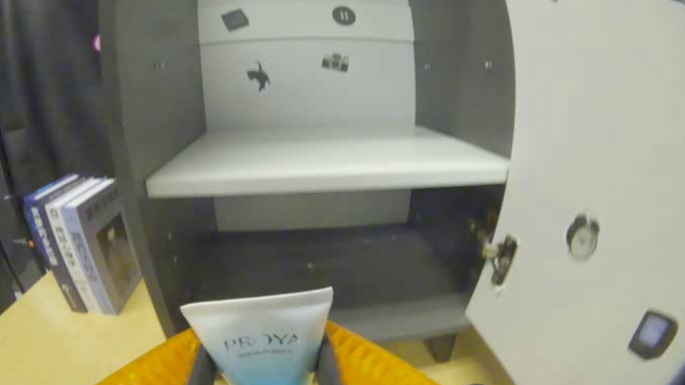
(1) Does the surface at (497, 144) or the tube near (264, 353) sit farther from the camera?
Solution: the surface at (497, 144)
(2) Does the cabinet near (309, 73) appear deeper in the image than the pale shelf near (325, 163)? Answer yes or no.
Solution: yes
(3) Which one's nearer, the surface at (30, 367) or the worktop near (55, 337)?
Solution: the surface at (30, 367)
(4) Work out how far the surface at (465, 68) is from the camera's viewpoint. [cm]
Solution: ~37.1 cm
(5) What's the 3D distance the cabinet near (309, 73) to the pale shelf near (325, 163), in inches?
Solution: ~10.9 in
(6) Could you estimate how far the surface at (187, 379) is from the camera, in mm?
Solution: ~84 mm
